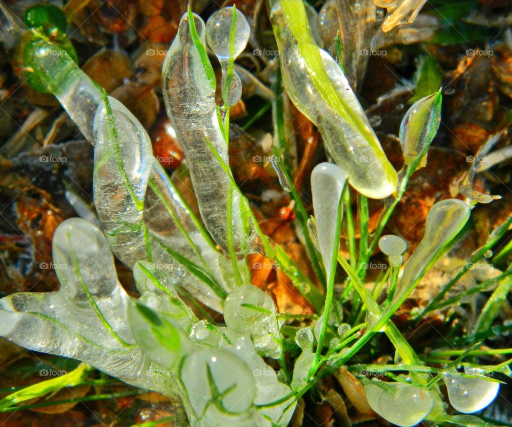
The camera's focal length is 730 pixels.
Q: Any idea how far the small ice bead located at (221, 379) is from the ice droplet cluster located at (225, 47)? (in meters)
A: 0.093 m
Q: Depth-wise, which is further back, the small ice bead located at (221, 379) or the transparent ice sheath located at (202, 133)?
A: the transparent ice sheath
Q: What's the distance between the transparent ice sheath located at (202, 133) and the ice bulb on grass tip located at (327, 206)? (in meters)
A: 0.055 m
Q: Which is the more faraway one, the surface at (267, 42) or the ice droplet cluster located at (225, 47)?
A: the surface at (267, 42)
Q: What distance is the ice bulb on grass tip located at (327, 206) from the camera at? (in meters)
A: 0.168 m
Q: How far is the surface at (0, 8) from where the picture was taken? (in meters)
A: 0.254 m
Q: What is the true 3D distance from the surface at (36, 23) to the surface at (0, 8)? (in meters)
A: 0.014 m
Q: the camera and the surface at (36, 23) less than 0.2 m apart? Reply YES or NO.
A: NO
